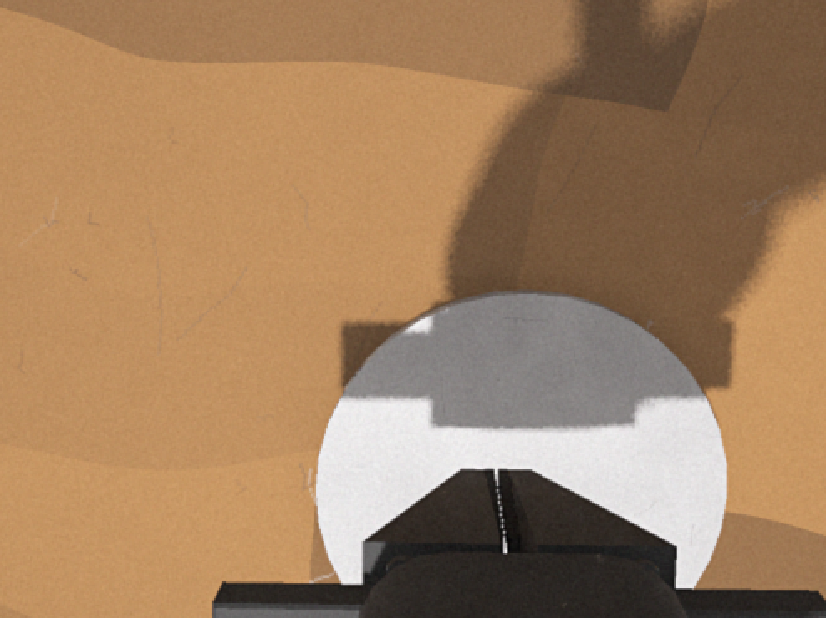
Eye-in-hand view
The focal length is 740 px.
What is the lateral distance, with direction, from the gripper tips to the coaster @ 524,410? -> 0.8 cm to the right
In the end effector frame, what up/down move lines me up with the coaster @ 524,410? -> 0.8 cm up
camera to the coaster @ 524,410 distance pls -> 18.0 cm
